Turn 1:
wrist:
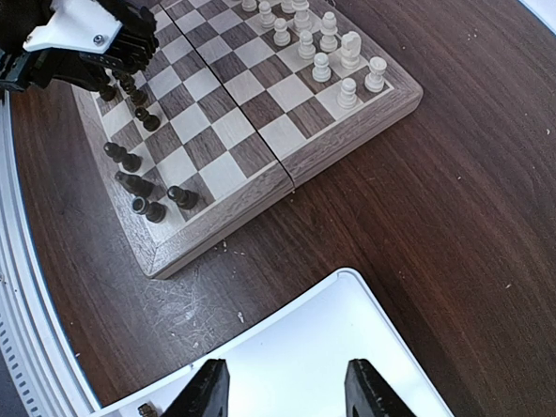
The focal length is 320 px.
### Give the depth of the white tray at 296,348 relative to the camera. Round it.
23 cm.

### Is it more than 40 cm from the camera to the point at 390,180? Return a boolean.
False

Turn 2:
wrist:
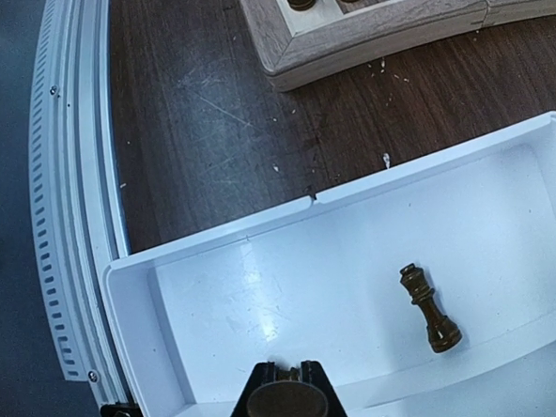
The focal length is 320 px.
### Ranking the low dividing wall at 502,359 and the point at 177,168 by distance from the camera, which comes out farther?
The point at 177,168.

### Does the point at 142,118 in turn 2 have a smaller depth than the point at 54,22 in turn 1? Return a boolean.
False

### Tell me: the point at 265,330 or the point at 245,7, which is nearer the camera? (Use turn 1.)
The point at 265,330.

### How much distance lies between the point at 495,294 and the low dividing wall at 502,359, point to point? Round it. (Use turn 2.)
4 cm.

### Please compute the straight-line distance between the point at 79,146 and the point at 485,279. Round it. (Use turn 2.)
32 cm.

